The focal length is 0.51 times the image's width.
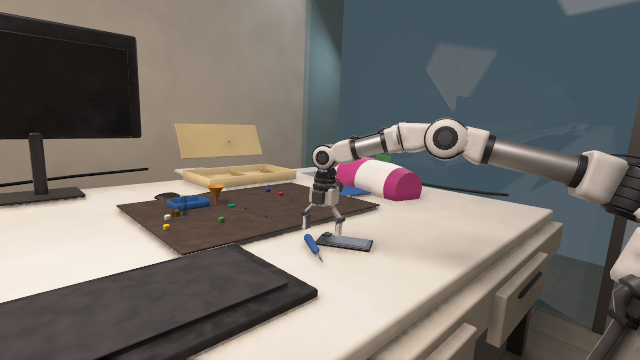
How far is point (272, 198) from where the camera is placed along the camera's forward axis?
151.2 cm

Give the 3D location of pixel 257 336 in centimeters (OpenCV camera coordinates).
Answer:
(-11.0, 27.4, 58.9)

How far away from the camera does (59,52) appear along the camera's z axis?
1.384 meters

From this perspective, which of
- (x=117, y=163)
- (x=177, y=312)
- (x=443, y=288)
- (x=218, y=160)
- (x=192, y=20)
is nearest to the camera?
(x=177, y=312)

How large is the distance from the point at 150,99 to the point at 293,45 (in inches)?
57.35

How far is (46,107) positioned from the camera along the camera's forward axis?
1382 mm

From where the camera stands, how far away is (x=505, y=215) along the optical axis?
146.1 cm

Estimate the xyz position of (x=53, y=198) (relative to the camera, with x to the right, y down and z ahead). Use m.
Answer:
(-1.092, 0.076, 1.377)

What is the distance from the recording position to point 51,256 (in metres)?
0.874

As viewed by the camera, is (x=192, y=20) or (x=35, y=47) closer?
(x=35, y=47)

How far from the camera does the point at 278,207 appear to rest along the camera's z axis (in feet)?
4.478

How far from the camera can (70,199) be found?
1434mm

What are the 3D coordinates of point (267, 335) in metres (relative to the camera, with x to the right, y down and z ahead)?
(-0.093, 0.274, 0.593)

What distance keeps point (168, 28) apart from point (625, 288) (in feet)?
9.308

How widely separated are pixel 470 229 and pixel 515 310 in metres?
0.314

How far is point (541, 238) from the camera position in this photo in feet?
4.366

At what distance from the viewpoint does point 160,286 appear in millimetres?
683

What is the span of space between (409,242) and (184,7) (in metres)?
2.423

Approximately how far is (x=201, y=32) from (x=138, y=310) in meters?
2.514

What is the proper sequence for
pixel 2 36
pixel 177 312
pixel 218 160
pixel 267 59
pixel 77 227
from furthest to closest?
pixel 267 59
pixel 218 160
pixel 2 36
pixel 77 227
pixel 177 312

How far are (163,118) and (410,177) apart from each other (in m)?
1.884

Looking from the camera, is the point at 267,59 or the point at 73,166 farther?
the point at 267,59

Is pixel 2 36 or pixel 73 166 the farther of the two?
pixel 73 166
